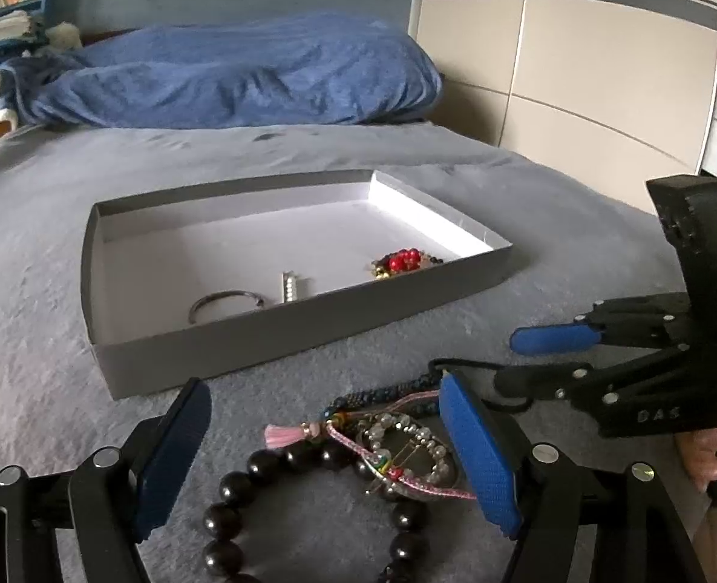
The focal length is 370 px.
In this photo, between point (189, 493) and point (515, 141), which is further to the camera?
point (515, 141)

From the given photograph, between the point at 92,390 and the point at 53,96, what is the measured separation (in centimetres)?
98.0

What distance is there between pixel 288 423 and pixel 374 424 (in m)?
0.040

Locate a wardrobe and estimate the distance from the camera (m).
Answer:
(599, 37), 0.916 m

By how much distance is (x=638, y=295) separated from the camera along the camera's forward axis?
1.062 ft

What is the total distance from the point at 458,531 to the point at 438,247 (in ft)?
0.839

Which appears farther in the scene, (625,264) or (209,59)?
(209,59)

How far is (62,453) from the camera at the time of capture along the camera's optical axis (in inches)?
4.45

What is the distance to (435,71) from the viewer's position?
1057 millimetres

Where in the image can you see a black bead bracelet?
[308, 539]

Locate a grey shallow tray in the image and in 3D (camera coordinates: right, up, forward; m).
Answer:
(265,336), at (-0.044, -0.022, 0.174)

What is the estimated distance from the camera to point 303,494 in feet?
0.426

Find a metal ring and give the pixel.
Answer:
(223, 303)

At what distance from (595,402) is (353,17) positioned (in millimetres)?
1434

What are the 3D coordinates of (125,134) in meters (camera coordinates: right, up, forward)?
(-0.517, 0.355, 0.663)

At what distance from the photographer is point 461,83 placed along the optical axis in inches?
63.75

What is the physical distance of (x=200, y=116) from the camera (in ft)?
2.761

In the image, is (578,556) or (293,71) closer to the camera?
(578,556)

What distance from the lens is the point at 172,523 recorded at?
10.6 cm

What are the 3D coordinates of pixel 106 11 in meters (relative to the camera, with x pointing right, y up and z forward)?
(-1.093, 1.260, 1.016)

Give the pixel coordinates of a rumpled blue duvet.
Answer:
(235, 73)

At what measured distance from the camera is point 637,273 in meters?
0.369
